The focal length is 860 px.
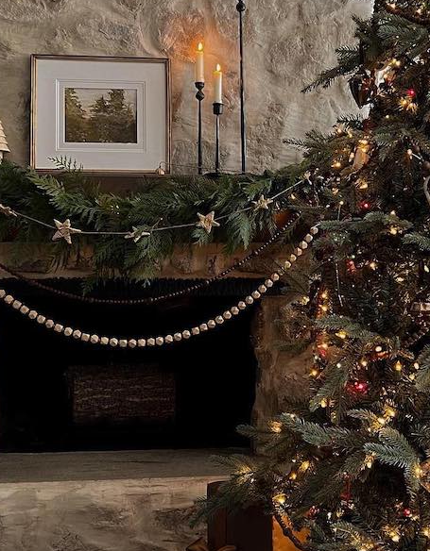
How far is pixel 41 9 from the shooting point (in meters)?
2.85

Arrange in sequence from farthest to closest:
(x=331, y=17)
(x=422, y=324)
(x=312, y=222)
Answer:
1. (x=331, y=17)
2. (x=312, y=222)
3. (x=422, y=324)

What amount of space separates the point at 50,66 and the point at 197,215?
79 centimetres

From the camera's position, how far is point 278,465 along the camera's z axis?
1.97 meters

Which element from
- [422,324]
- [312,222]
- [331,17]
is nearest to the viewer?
[422,324]

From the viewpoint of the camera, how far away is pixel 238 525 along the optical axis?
2054 mm

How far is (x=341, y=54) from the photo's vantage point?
2075 millimetres

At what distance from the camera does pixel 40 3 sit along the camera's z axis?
2.85 metres

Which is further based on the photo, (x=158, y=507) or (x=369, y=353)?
(x=158, y=507)

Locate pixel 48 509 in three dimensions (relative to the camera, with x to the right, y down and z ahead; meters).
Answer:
(-0.47, 0.66, 2.50)

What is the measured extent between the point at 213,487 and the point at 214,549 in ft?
0.55

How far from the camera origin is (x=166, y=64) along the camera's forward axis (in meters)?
2.85

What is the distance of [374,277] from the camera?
180 cm

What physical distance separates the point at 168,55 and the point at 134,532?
152 cm

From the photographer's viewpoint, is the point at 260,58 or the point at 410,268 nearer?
the point at 410,268

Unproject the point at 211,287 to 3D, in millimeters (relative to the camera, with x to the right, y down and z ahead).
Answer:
(-11, 38, 2834)

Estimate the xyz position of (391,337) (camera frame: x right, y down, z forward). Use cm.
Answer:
(35, 12, 170)

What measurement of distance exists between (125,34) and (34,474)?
144cm

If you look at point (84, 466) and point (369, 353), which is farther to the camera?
point (84, 466)

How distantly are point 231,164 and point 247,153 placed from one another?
0.07 meters

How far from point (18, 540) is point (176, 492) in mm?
459

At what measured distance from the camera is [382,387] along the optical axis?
5.68 feet

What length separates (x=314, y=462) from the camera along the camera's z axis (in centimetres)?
184
